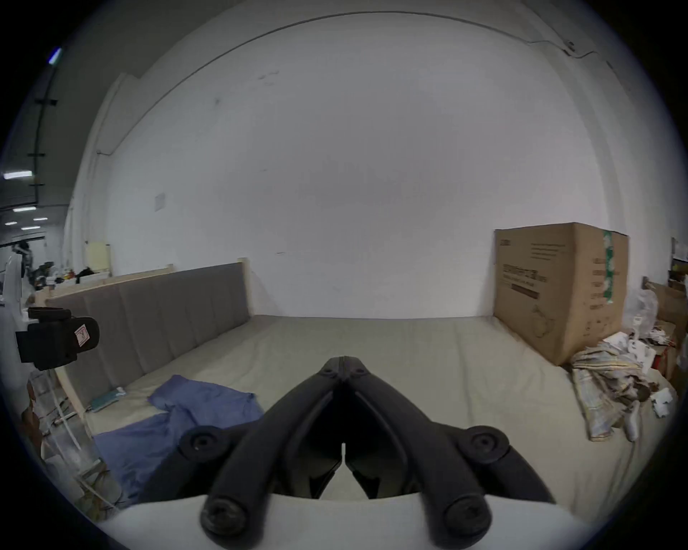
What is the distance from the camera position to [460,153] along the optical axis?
0.877 meters

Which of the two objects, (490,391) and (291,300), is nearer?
(490,391)

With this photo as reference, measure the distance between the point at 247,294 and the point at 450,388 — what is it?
1199mm

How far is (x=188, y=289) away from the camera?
751 mm

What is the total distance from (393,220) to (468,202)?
17.20 inches

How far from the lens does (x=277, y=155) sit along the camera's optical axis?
1089 mm

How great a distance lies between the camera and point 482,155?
0.847m

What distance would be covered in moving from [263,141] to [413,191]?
1008 mm

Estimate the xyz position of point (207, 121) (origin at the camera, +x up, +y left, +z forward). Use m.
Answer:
(1.312, 1.166, 1.141)

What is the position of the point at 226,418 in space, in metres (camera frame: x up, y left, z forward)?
(-0.362, 0.298, 0.376)

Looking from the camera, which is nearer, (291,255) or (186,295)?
(186,295)

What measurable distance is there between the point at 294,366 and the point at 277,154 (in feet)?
3.876

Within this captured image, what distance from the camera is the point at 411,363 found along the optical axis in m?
0.639

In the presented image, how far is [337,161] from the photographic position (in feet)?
3.380

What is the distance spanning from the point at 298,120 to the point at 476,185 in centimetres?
113.6

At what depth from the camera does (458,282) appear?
100.2cm

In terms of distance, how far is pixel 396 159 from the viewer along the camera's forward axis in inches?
38.00

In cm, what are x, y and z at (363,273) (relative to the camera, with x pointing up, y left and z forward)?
(1.0, -10.6, 109.8)

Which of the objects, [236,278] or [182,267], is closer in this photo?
[236,278]

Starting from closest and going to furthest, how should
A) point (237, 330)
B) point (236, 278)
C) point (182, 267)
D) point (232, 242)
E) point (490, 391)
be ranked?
point (490, 391) → point (237, 330) → point (236, 278) → point (232, 242) → point (182, 267)

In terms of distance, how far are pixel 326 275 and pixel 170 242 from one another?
1.512m

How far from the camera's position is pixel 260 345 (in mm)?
816

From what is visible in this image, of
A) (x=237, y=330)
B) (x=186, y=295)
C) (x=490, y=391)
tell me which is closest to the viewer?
(x=490, y=391)
